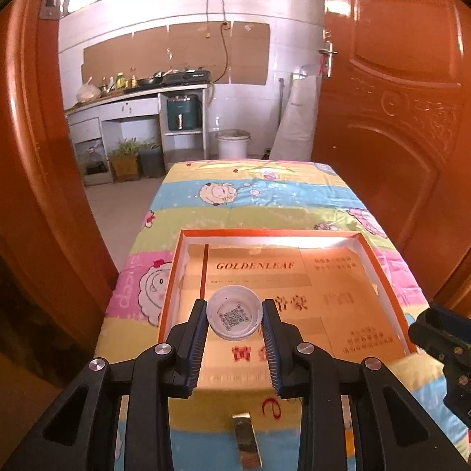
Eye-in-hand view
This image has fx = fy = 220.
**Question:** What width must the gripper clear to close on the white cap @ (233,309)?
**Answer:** The true width of the white cap @ (233,309) is 3 cm.

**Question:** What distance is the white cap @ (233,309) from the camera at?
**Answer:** The camera's distance to the white cap @ (233,309) comes out to 12 cm.

